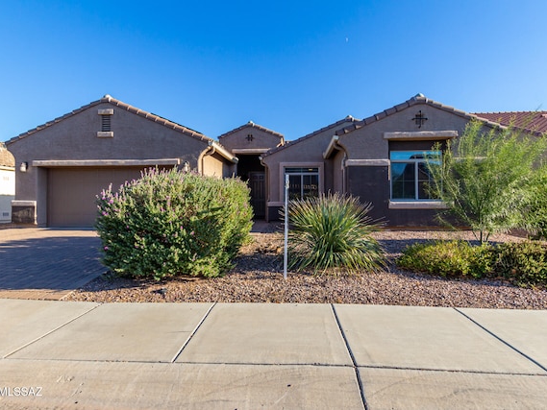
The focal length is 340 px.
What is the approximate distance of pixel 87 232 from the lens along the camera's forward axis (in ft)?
40.9

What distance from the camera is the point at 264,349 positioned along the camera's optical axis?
3.54m

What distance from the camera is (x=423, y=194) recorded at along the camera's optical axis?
12300mm

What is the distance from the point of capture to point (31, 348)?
11.7 ft

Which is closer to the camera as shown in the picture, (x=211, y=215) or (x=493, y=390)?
(x=493, y=390)

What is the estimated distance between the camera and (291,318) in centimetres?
442

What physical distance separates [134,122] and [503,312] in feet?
43.6

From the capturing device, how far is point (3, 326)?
412 cm

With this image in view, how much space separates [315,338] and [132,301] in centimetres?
296

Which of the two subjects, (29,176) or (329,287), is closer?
(329,287)

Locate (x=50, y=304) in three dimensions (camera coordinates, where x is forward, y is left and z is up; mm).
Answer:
(4930, 3299, -1478)

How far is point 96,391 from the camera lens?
288cm

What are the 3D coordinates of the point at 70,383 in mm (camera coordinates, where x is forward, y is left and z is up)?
(2968, 1805, -1590)

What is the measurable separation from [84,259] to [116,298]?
3.19 meters

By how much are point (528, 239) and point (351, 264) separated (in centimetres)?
463

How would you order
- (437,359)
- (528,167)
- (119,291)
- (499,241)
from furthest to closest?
1. (499,241)
2. (528,167)
3. (119,291)
4. (437,359)

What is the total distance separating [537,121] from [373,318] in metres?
18.6

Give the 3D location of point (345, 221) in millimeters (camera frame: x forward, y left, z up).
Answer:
(6829, -1449, -329)

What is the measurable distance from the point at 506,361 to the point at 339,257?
3.40 metres

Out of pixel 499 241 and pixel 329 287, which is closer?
pixel 329 287

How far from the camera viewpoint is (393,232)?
11.4m

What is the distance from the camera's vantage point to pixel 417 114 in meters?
12.0

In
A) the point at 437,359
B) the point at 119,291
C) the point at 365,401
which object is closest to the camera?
the point at 365,401
